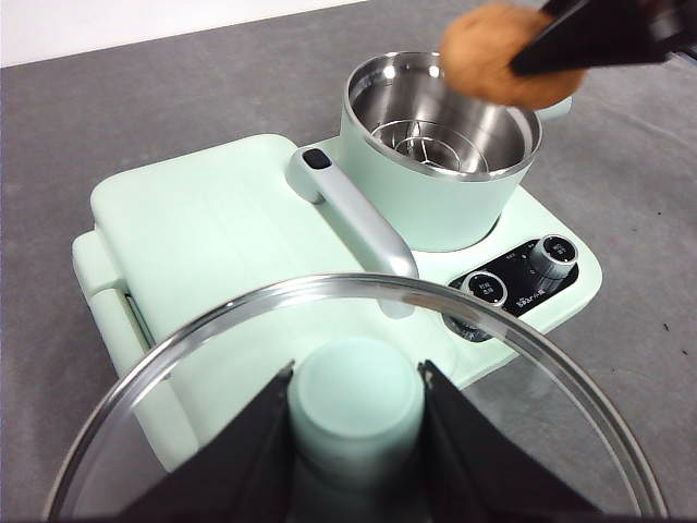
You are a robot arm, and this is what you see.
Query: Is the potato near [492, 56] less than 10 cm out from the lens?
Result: no
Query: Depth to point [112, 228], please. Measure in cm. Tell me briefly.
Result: Depth: 33.7 cm.
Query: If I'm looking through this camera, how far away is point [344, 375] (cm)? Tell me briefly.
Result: Maybe 10.8 cm.
